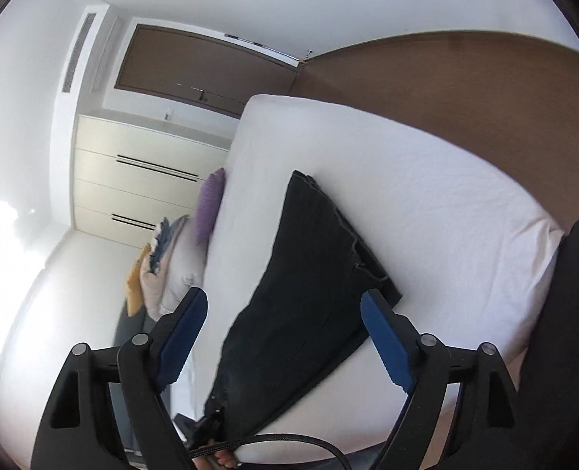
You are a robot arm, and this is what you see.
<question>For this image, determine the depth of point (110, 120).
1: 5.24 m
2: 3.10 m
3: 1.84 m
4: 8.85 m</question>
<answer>3</answer>
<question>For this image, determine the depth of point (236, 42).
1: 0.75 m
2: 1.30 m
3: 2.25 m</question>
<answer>3</answer>
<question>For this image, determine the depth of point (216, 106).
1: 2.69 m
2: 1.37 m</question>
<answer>1</answer>
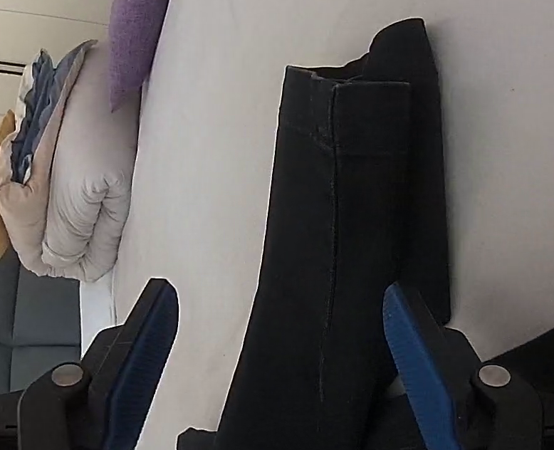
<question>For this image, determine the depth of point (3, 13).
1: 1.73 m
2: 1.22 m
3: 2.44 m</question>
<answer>3</answer>
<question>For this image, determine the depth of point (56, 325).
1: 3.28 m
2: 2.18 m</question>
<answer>2</answer>
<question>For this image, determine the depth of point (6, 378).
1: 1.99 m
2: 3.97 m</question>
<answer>1</answer>
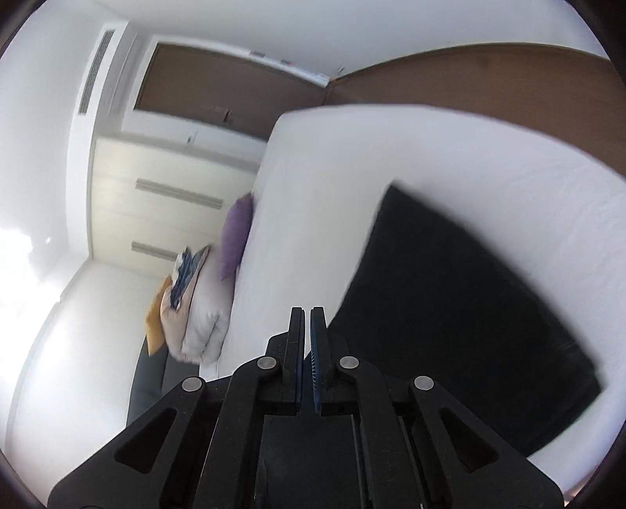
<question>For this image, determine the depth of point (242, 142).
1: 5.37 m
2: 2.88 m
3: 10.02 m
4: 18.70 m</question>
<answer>2</answer>
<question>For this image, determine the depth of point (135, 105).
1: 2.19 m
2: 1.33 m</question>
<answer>1</answer>
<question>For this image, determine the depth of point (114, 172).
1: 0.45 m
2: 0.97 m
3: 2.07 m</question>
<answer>3</answer>
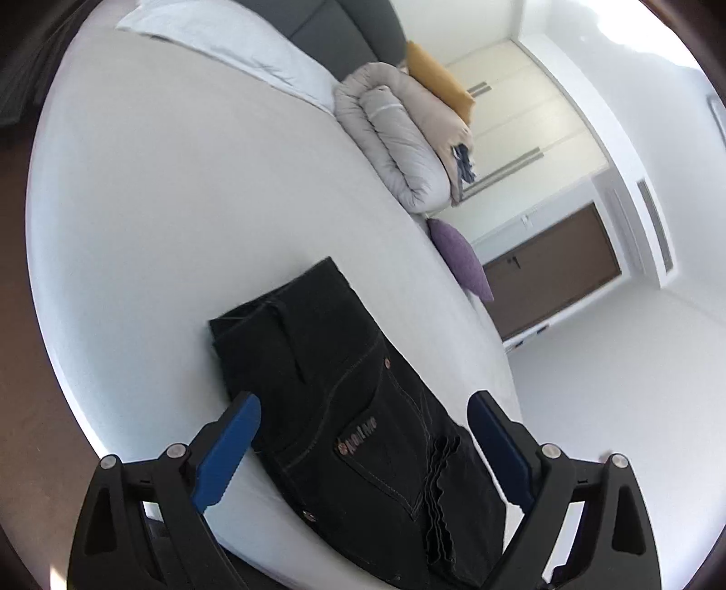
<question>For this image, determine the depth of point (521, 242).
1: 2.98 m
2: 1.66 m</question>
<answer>1</answer>
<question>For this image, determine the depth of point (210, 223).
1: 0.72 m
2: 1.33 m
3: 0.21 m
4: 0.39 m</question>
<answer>3</answer>
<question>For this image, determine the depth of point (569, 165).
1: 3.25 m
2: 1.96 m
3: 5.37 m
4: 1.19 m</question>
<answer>2</answer>
